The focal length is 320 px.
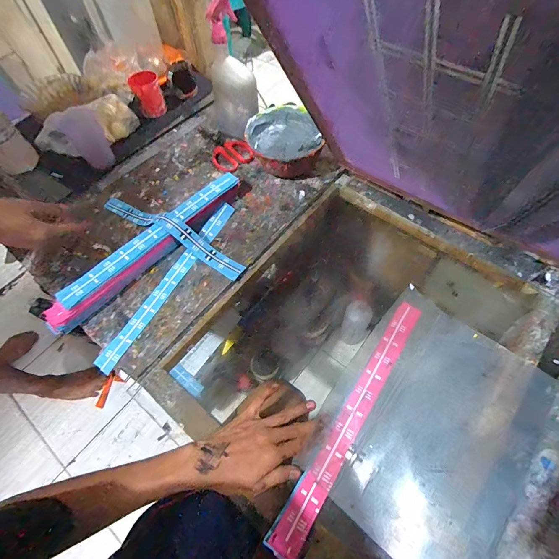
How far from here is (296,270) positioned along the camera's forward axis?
0.633m

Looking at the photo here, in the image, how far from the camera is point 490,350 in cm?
52.1

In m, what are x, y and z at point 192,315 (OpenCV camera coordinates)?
(-0.153, 0.064, 0.568)

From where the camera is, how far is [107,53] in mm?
782

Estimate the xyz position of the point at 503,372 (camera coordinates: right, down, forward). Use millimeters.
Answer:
(351, 146, 504)

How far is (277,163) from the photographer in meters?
0.640

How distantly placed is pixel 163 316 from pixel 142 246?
135 mm

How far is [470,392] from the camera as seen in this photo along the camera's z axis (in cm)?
49.6

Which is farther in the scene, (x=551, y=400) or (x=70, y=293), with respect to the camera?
(x=70, y=293)

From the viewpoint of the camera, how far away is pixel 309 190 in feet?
2.295

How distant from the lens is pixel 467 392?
0.496 m

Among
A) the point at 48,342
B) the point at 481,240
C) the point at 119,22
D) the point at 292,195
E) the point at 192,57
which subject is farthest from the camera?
the point at 192,57

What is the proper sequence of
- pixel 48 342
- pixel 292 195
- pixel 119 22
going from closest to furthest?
pixel 48 342
pixel 292 195
pixel 119 22

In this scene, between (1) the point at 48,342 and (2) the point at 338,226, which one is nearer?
(1) the point at 48,342

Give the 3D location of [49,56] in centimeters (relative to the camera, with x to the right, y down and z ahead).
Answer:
(-110.3, -107.3, 154.8)

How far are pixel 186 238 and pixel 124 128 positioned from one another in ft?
1.332

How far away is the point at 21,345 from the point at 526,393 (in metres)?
0.771

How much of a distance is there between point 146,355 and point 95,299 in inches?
5.43

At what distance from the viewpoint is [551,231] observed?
0.551 m

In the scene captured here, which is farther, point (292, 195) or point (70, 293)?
point (292, 195)

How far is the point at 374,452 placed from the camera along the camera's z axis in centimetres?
45.0

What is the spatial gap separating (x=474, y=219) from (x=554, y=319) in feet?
0.691

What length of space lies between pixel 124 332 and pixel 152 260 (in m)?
0.140
